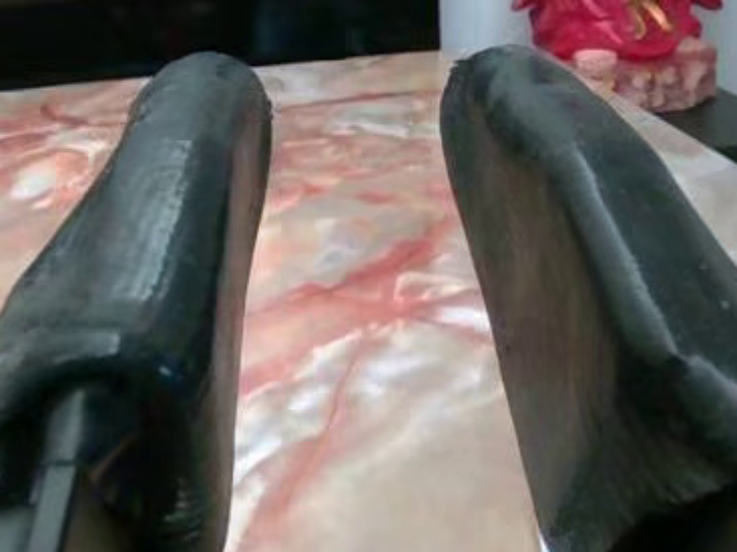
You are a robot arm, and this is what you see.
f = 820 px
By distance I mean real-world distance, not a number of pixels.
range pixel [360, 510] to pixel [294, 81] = 54.5 centimeters
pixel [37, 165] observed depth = 58.5 centimeters
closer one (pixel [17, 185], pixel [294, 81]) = Pixel [17, 185]
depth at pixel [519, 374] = 8.7 centimeters
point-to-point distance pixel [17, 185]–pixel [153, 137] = 53.3 centimeters
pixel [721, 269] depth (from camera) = 6.8 centimeters
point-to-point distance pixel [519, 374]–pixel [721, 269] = 2.6 centimeters
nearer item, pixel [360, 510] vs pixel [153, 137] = Pixel [153, 137]
